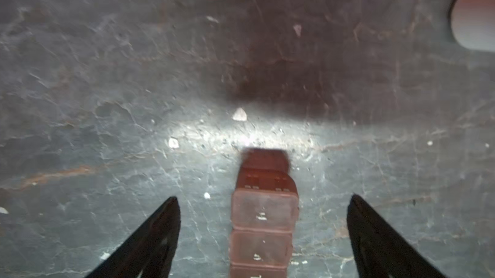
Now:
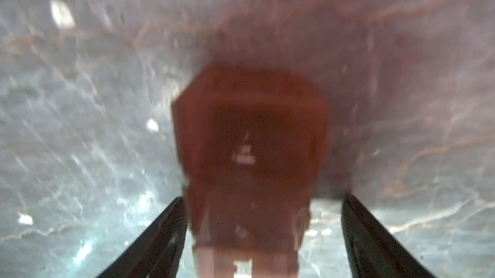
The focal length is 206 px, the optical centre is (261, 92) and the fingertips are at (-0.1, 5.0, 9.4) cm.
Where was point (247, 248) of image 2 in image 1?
[259, 267]
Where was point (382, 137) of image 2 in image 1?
[331, 202]
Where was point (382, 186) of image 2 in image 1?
[335, 231]
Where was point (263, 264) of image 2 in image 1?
out of view
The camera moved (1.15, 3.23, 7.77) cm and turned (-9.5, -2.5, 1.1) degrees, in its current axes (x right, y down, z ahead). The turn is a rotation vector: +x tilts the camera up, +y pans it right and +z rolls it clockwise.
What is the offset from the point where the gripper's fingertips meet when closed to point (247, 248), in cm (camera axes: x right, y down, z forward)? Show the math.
Same point in image 1: (259, 267)
Lens distortion: small, but non-square pixels can throw off triangulation
Depth by eye ≈ 7.2 cm
Right of the camera ≈ -0.5 cm
Down from the camera ≈ 5.1 cm
Offset = (right, down, depth) − fingertips = (-0.5, 5.1, 7.2) − (-0.1, 5.0, 9.4) = (-0.4, 0.1, -2.2) cm
Between the fingers? yes
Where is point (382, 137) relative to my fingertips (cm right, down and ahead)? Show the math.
Same point in image 1: (331, 202)
Lens distortion: small
Without the rotation = (331, 202) rotated by (9.5, 2.5, -1.1) degrees = (338, 161)
Parallax in x = 338 − 382 = -44 px
Pixels from centre = 338 − 261 = 77 px
Depth = (focal length × move right − pixels from centre × move ahead) / parallax = (206 × 1.15 − 77 × 7.77) / (-44) = (236.9 − 598.29) / (-44) = -361.39 / (-44) = 8.2 cm
Right of the camera = (x − centre x) × depth / focal length = (382 − 261) × 8.2 / 206 = 4.8 cm
Down from the camera = (y − centre y) × depth / focal length = (137 − 92) × 8.2 / 206 = 1.8 cm
Offset = (right, down, depth) − fingertips = (4.8, 1.8, 8.2) − (-0.1, 5.0, 9.4) = (4.9, -3.2, -1.2) cm
Between the fingers? no
